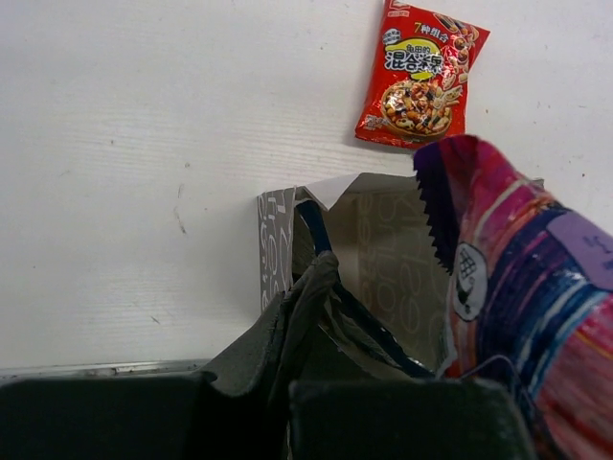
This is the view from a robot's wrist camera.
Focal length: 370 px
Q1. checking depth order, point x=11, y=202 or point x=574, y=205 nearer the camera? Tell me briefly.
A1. Measured from the camera, the closer of point x=11, y=202 and point x=574, y=205 is point x=11, y=202.

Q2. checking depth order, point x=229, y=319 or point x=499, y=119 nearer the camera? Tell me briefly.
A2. Measured from the camera, the closer of point x=229, y=319 and point x=499, y=119 is point x=229, y=319.

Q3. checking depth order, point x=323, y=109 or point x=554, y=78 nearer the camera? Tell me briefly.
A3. Measured from the camera, the closer of point x=323, y=109 and point x=554, y=78 is point x=323, y=109.

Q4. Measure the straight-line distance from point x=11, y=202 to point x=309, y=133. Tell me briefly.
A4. The straight-line distance between point x=11, y=202 and point x=309, y=133 is 24.9 cm.

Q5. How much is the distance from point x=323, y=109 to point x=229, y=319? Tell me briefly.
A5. Going straight from point x=323, y=109 to point x=229, y=319 covers 21.2 cm.

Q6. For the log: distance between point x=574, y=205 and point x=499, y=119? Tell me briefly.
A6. Point x=499, y=119 lies at a distance from point x=574, y=205 of about 14.1 cm.

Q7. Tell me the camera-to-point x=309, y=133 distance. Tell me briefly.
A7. Point x=309, y=133 is at a depth of 34.7 cm.

